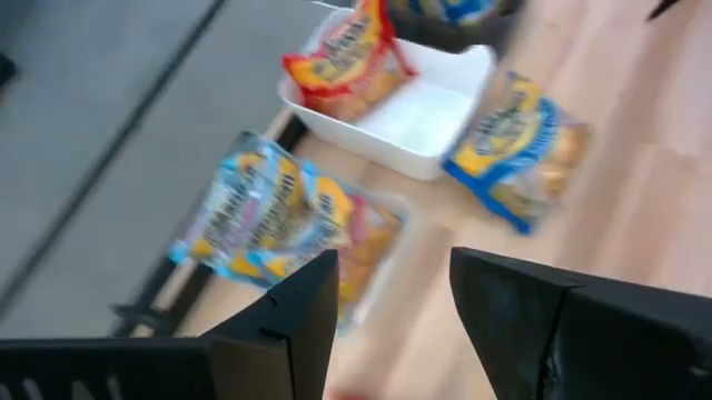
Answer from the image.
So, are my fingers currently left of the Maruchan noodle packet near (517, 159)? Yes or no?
Yes
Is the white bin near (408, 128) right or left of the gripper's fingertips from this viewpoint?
Right
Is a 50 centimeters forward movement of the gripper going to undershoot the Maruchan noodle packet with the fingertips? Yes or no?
No
